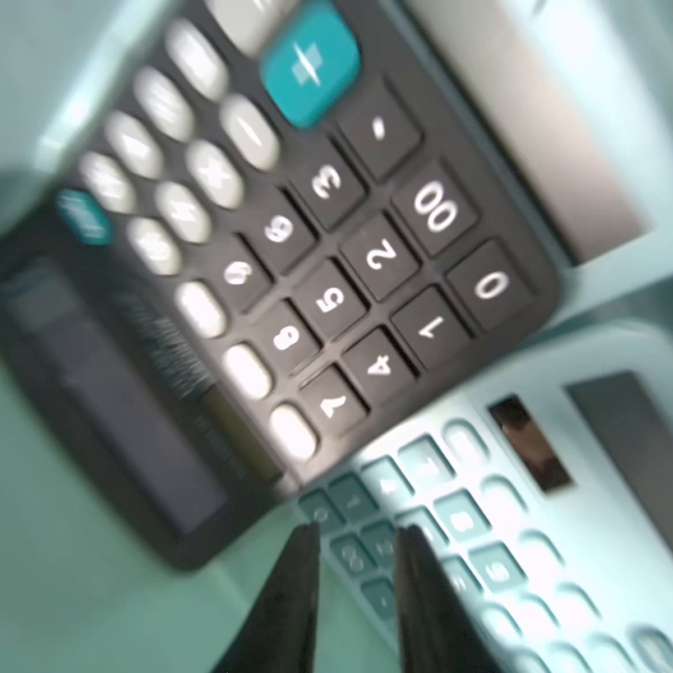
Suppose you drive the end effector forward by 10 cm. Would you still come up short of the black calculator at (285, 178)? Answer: Nope
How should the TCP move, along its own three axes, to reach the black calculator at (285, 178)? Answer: 2.1 cm left / 7.7 cm up / 4.3 cm forward
